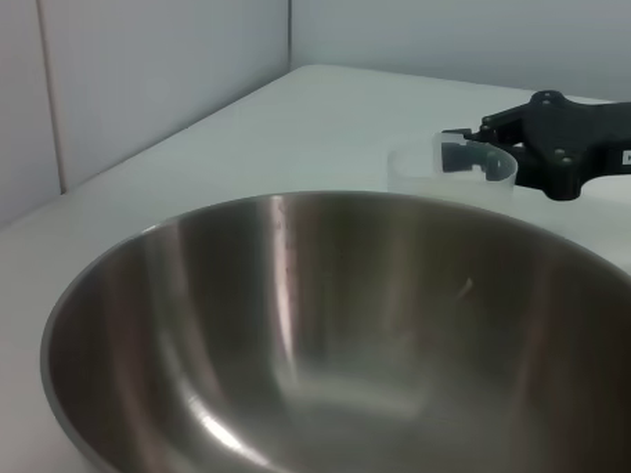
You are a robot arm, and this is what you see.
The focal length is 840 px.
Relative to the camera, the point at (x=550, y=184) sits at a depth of 0.484 metres.
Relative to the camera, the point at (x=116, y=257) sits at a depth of 0.341 metres.
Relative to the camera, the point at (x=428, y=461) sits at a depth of 0.360 metres.
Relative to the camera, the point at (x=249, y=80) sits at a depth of 0.844 metres.
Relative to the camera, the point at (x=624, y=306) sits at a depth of 0.327 metres.
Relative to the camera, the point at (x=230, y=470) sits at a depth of 0.351 metres.
